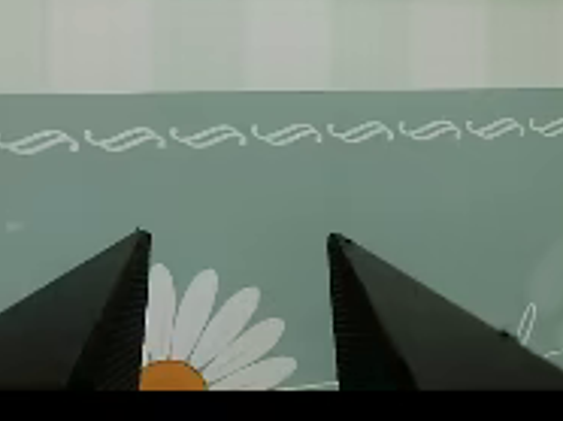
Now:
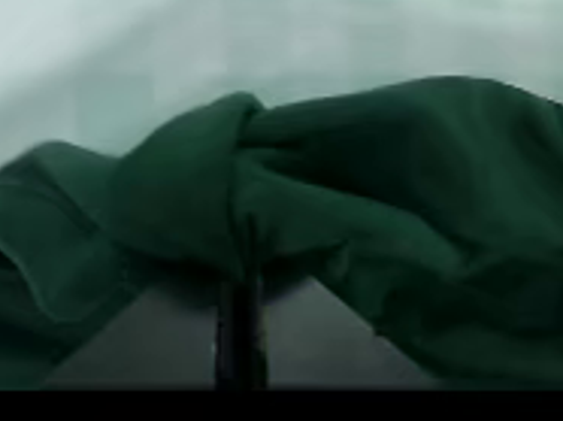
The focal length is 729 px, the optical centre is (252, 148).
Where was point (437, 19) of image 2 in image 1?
out of view
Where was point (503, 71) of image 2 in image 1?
out of view
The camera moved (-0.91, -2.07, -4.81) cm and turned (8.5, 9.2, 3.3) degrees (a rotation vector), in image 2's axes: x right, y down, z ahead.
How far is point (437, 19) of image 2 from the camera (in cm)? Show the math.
In image 1: out of view, so can't triangulate
Depth by eye ≈ 43.4 cm
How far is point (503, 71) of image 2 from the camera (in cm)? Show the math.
In image 1: out of view, so can't triangulate
Depth by eye ≈ 45.3 cm
